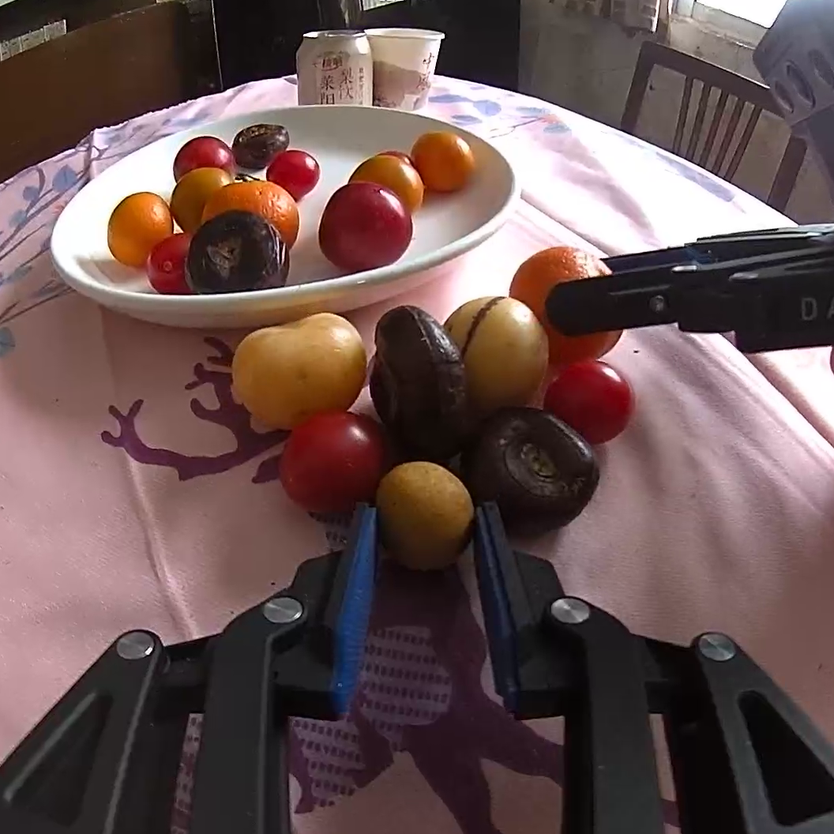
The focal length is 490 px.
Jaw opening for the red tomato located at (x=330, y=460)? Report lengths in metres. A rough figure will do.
I'd estimate 0.03 metres.

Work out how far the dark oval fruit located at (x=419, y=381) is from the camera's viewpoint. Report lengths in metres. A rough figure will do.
It's roughly 0.13 metres from the lens.

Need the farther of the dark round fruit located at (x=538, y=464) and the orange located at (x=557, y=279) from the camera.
The orange sits farther back.

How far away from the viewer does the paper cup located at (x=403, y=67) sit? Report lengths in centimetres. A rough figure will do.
The paper cup located at (x=403, y=67) sits about 35 centimetres away.

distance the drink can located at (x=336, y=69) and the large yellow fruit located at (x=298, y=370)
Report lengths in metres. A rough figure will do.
Around 0.31 metres.

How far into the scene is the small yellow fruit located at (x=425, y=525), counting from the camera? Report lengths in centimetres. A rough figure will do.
That's 12 centimetres.

